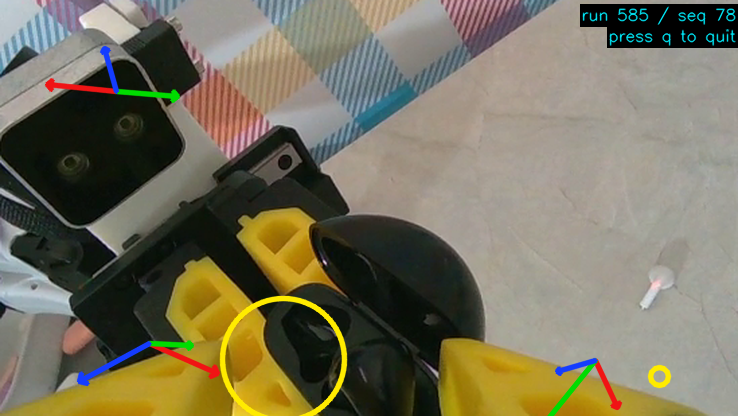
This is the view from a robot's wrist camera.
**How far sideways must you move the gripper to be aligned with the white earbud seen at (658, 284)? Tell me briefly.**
For the white earbud seen at (658, 284): 22.7 centimeters to the right.

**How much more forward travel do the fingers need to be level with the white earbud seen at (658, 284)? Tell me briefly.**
Looks like 22.3 centimeters.

